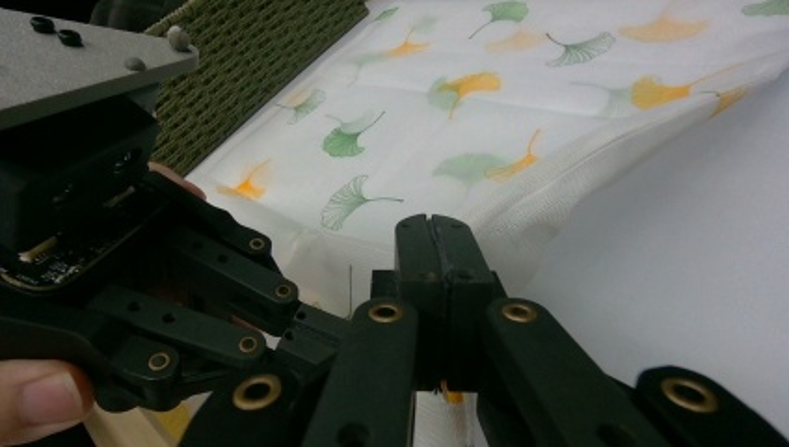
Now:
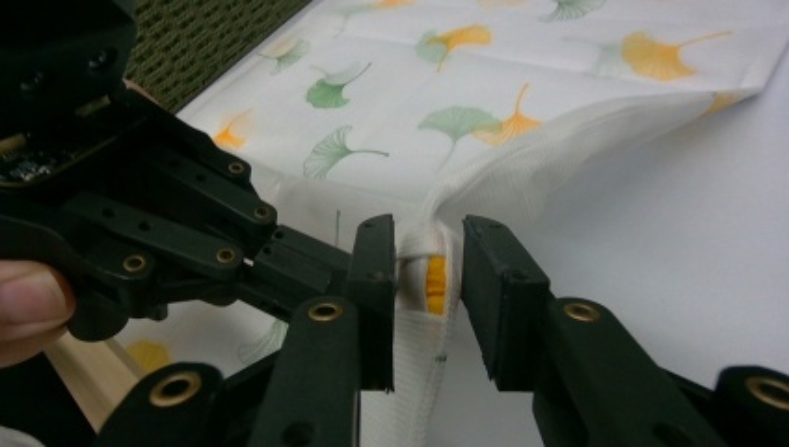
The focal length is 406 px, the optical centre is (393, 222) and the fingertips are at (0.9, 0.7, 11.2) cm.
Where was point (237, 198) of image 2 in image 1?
[258, 276]
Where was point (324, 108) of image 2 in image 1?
[341, 157]
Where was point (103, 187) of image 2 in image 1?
[128, 277]
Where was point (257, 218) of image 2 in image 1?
[279, 298]
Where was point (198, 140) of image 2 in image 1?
[219, 218]
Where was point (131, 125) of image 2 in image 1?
[154, 212]
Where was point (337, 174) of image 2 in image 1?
[354, 221]
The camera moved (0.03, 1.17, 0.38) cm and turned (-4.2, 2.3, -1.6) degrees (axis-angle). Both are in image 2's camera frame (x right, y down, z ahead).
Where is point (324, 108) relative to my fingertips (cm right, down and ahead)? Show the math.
Same point in image 1: (341, 157)
Lens distortion: small
Corrected for the turn = (341, 157) rotated by (4.2, -2.3, 1.6) degrees = (326, 124)
Parallax in y = 124 - 108 = 16 px
Pixels from centre = 124 - 222 = -98 px
Depth = (focal length * move down - pixels from centre * move ahead) / parallax = (406 * 1.17 - (-98) * 0.38) / 16 = (475.02 - (-37.24)) / 16 = 512.26 / 16 = 32.0 cm
Right of the camera = (x - centre x) * depth / focal length = (324 - 393) * 32.0 / 406 = -5.4 cm
Down from the camera = (y - centre y) * depth / focal length = (108 - 222) * 32.0 / 406 = -9.0 cm
From the fingertips = (right, down, depth) - fingertips = (-5.4, -9.0, 32.0) - (0.9, 0.7, 11.2) = (-6.3, -9.7, 20.8) cm
Between the fingers? no
